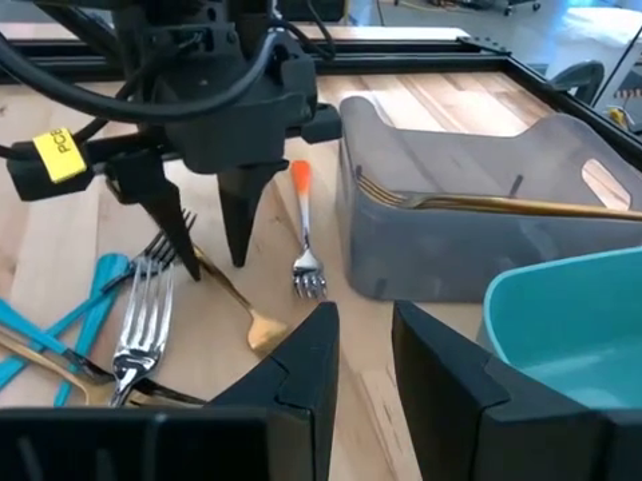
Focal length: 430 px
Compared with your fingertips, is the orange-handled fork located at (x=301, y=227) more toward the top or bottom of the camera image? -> The orange-handled fork located at (x=301, y=227) is nearer the top of the camera image than the fingertips.
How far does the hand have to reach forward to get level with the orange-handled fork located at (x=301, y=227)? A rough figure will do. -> 0.22 meters along the approach axis.
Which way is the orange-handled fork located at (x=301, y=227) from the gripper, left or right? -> Left, as far as I can tell.
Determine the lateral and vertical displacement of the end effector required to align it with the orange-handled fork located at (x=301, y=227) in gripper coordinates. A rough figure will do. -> Move 0.03 meters left and 0.05 meters down.
